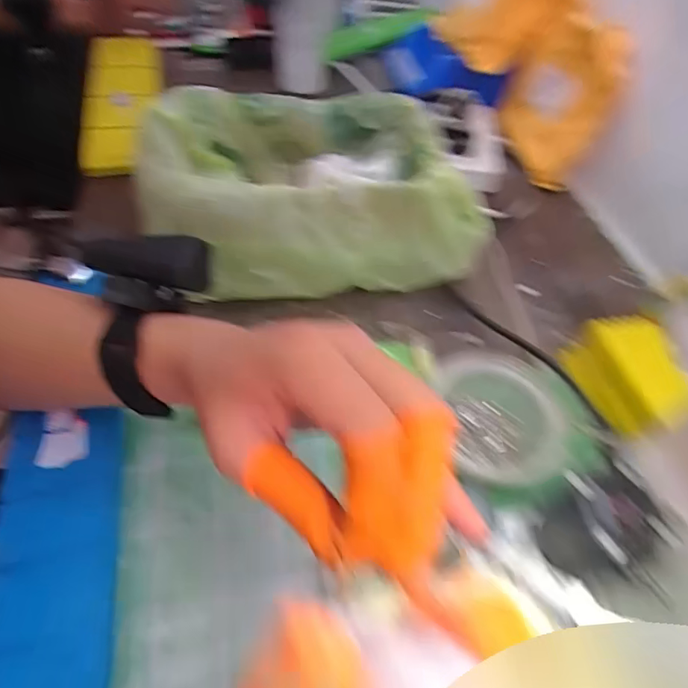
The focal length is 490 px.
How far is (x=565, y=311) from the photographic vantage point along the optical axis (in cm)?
51.3

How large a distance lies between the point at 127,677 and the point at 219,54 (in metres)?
0.833

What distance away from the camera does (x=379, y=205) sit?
1.355 ft

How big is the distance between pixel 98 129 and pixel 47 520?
501mm

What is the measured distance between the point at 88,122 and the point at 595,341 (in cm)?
65.3

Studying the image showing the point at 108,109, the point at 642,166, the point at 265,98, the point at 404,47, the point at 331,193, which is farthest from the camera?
the point at 404,47

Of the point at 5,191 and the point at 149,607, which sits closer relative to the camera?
the point at 149,607

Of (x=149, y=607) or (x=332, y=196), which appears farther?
(x=332, y=196)

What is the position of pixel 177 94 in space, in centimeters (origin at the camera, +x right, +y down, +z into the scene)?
(-16.2, -24.3, 47.6)

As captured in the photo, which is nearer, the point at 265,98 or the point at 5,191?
the point at 265,98

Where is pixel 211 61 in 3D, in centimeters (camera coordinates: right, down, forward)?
(-21.7, -46.3, 80.2)

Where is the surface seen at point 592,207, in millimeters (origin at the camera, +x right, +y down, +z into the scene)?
(316, -174, 620)

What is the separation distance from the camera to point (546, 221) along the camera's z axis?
55.8 cm

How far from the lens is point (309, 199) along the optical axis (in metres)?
0.397

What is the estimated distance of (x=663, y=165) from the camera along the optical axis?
57.1 cm

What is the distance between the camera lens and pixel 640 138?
0.544 meters

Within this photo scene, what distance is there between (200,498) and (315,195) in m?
0.245

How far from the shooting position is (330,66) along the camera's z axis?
28.08 inches

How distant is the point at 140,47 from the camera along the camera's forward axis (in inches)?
29.18

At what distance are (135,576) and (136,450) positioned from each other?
0.274 feet

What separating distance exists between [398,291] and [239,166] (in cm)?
19.6

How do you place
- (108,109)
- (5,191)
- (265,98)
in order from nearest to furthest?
1. (265,98)
2. (108,109)
3. (5,191)

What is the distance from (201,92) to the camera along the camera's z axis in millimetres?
461
